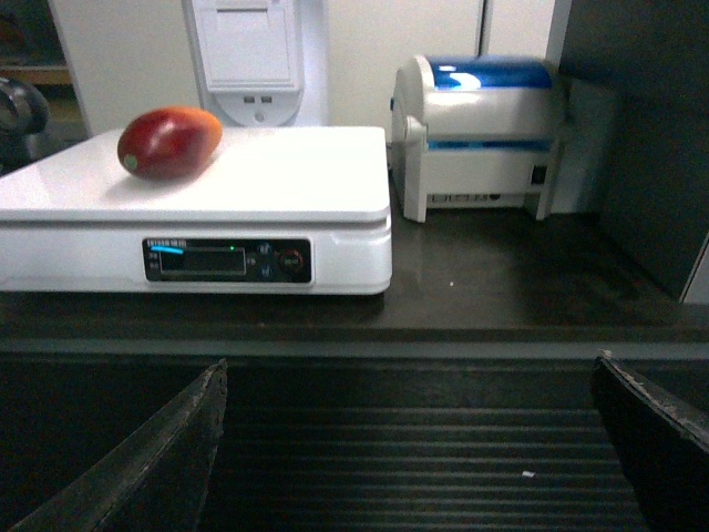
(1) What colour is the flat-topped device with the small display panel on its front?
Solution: It is white, with a black display panel.
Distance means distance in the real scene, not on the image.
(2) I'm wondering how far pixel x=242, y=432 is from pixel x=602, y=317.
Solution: 0.324 metres
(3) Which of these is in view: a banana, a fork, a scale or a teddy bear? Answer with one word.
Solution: Scale
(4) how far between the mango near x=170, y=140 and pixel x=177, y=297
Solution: 0.131 metres
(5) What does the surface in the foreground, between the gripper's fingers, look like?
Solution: It is a dark surface with horizontal ridges running across it.
